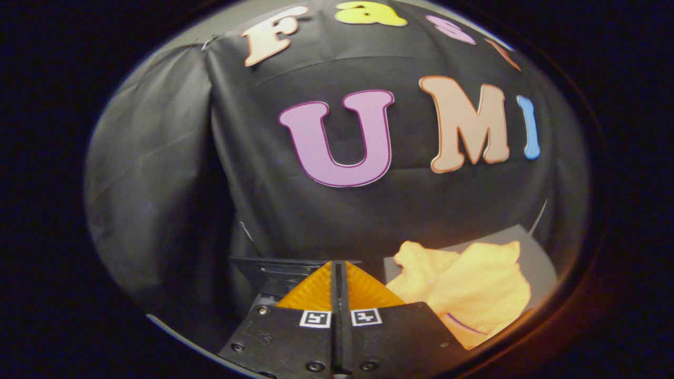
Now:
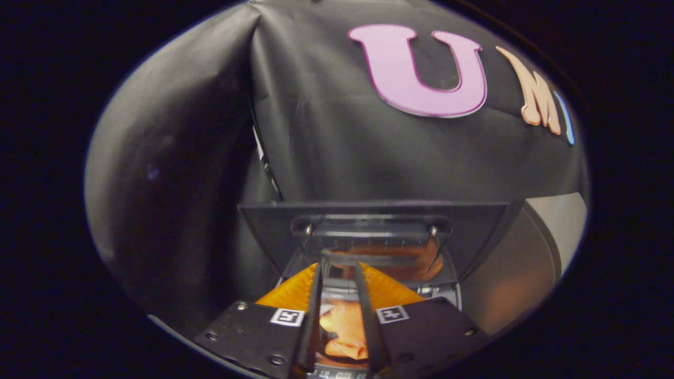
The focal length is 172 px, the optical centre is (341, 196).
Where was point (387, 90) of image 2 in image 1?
[311, 171]
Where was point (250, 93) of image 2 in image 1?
[224, 183]
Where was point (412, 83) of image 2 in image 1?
[328, 163]
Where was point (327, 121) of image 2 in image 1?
[278, 197]
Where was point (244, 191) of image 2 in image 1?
[232, 246]
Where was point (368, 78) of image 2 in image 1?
[298, 161]
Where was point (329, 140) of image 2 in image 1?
[282, 209]
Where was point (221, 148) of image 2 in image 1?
[215, 223]
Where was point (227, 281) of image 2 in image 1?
[227, 301]
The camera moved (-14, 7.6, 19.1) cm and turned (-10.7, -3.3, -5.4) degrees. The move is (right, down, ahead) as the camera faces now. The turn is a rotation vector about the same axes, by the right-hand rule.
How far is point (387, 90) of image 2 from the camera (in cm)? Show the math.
Match in image 1: (311, 171)
Lens distortion: too large to triangulate
Depth ~ 28.9 cm
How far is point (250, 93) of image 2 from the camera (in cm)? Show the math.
Match in image 1: (224, 183)
Lens distortion: too large to triangulate
Depth ~ 25.0 cm
